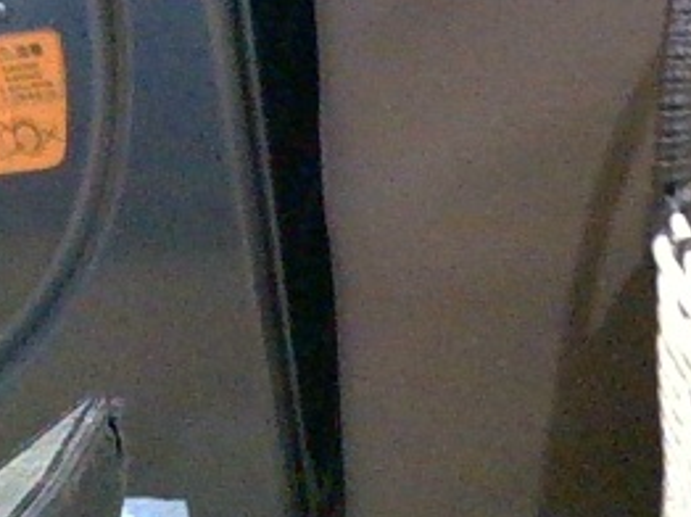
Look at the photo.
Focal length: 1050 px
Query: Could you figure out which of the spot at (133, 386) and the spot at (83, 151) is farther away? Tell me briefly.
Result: The spot at (133, 386) lies farther out.
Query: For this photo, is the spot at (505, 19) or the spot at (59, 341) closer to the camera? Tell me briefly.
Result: The spot at (505, 19) is the nearer one.
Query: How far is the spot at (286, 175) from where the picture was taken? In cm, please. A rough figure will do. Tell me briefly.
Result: Somewhere near 48 cm.
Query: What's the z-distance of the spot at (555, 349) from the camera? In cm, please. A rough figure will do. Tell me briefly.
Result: Its depth is about 51 cm.
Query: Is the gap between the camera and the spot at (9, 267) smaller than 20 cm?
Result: No
